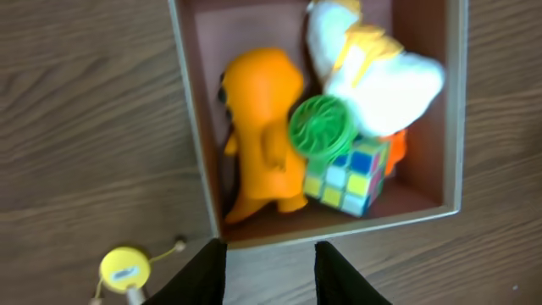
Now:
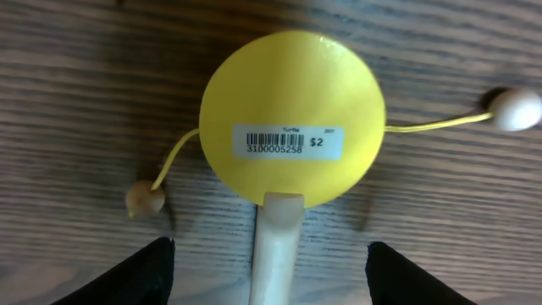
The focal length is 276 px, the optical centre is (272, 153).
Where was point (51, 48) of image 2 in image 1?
[63, 269]
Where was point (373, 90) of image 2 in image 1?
[138, 255]
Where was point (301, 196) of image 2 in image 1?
[135, 285]
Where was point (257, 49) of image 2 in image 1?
[108, 256]
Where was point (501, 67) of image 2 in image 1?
[174, 234]
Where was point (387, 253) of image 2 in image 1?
on the gripper
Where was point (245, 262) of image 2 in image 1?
out of view
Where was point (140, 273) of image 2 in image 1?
on the gripper
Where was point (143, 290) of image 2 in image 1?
on the gripper
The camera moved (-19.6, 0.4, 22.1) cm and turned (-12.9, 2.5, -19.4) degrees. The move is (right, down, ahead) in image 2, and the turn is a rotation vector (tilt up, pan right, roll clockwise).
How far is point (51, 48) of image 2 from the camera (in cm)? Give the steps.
In image 1: (63, 269)
Lens distortion: small
Corrected for the turn = (63, 269) rotated by (12.9, -2.5, 19.4) degrees = (35, 129)
Disparity in y = 129 - 48 = 81 px
Pixels from centre = 129 - 153 = -24 px
Depth = (focal length * move down - pixels from centre * move ahead) / disparity = (276 * 0.4 - (-24) * 22.1) / 81 = (110.4 - (-530.4)) / 81 = 640.8 / 81 = 7.9 cm
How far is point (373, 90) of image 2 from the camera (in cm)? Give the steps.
In image 1: (138, 255)
Lens distortion: small
Corrected for the turn = (138, 255) rotated by (12.9, -2.5, 19.4) degrees = (112, 141)
Disparity in x = 112 - 373 = -261 px
Pixels from centre = 112 - 272 = -160 px
Depth = (focal length * move right - pixels from centre * move ahead) / disparity = (276 * (-19.6) - (-160) * 22.1) / (-261) = (-5409.6 - (-3536)) / (-261) = -1873.6 / (-261) = 7.2 cm
